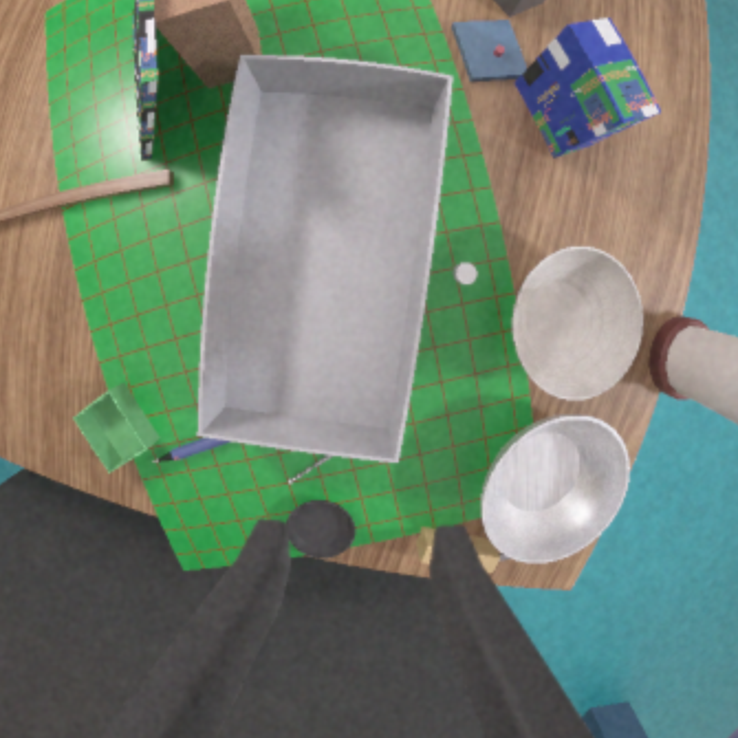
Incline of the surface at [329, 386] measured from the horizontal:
0°
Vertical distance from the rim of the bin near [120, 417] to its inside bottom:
1 inch
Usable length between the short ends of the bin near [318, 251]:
12 inches
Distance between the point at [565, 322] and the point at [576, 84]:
8 inches
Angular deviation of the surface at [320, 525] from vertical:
90°
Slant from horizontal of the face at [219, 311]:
90°
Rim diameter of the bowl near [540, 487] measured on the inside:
6 inches
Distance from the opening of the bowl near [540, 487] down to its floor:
2 inches
